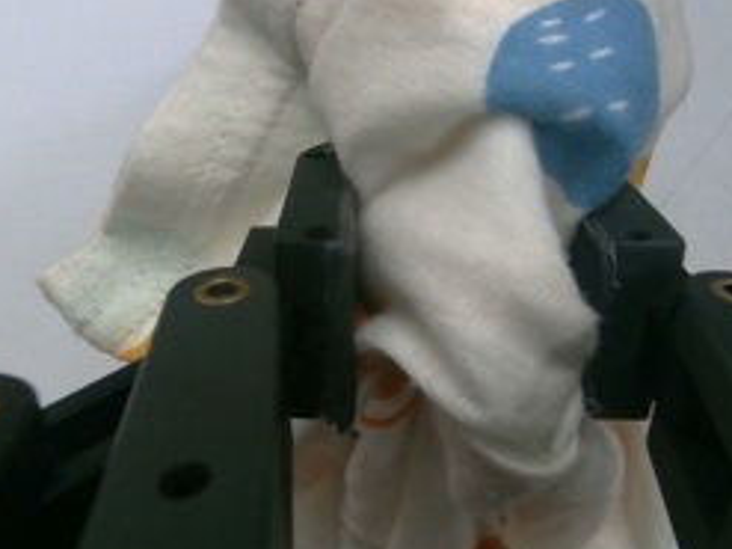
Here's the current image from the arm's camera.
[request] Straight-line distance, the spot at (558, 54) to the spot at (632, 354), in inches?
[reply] 1.6 inches
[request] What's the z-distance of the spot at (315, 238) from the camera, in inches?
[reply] 3.3 inches
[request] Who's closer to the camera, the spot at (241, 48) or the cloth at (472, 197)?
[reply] The cloth at (472, 197)
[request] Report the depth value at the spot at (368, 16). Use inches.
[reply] 3.4 inches
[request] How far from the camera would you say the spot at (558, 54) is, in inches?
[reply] 3.1 inches
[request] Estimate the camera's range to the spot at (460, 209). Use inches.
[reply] 3.2 inches
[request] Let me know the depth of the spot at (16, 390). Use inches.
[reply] 2.5 inches
